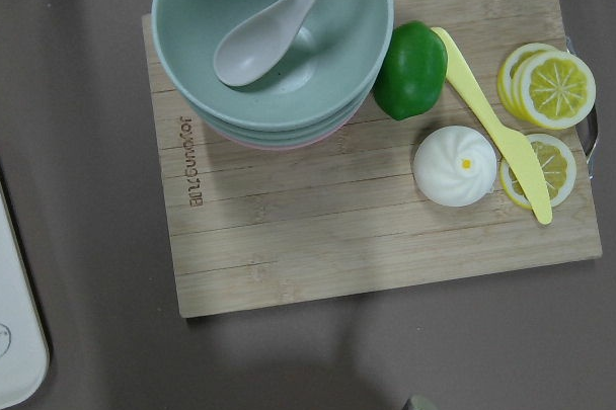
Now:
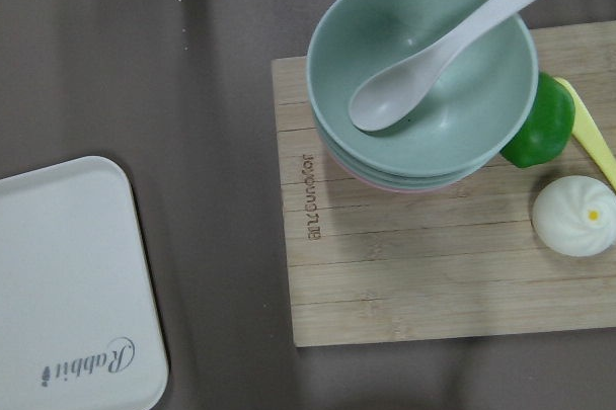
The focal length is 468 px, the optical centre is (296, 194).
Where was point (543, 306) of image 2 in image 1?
[427, 258]
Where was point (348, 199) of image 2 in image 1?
[229, 162]
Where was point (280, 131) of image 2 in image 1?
[154, 92]
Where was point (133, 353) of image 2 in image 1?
[9, 340]
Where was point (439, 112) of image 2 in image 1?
[309, 63]
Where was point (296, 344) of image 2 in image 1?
[182, 315]
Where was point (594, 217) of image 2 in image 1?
[467, 165]
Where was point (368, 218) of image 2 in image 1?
[251, 180]
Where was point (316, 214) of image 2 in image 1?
[197, 179]
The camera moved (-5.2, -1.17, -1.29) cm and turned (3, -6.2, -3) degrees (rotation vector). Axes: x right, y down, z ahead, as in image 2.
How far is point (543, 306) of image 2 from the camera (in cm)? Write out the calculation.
Match in image 1: (427, 258)
Lens distortion: small
Corrected for the turn = (427, 258) rotated by (-3, 6.2, 3) degrees = (481, 295)
Disparity in x = 481 − 543 = -62 px
Pixels from centre = 481 − 296 = 185 px
Depth = (focal length × move right − pixels from centre × move ahead) / disparity = (468 × (-5.2) − 185 × (-1.29)) / (-62) = (-2433.6 − (-238.65)) / (-62) = -2194.95 / (-62) = 35.4 cm
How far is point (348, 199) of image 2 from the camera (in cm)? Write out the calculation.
Match in image 1: (229, 162)
Lens distortion: small
Corrected for the turn = (229, 162) rotated by (-3, 6.2, 3) degrees = (281, 185)
Disparity in x = 281 − 348 = -67 px
Pixels from centre = 281 − 296 = -15 px
Depth = (focal length × move right − pixels from centre × move ahead) / disparity = (468 × (-5.2) − (-15) × (-1.29)) / (-67) = (-2433.6 − 19.35) / (-67) = -2452.95 / (-67) = 36.6 cm
